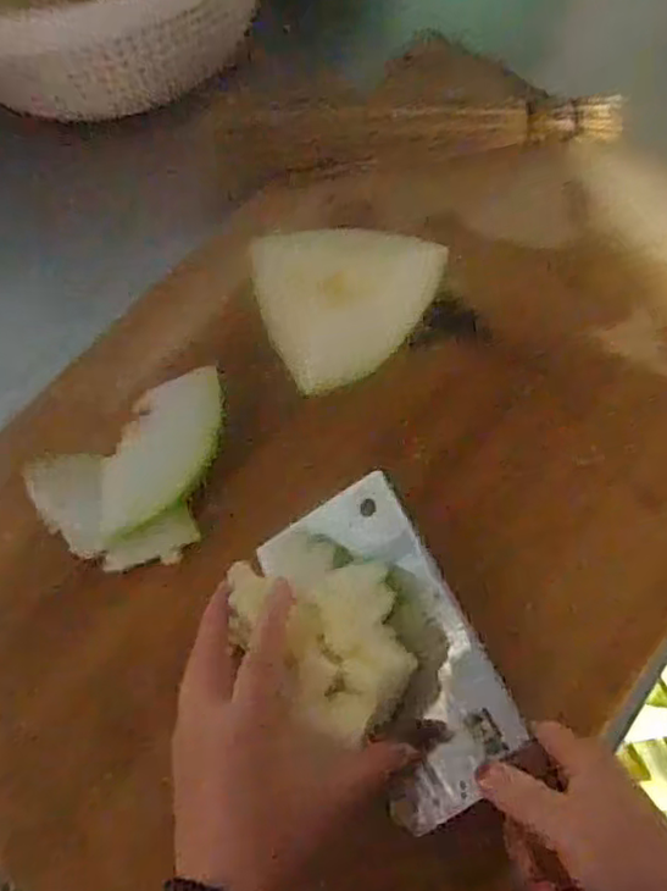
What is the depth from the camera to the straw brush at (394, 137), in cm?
61.5
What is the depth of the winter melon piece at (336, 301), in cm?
52.9
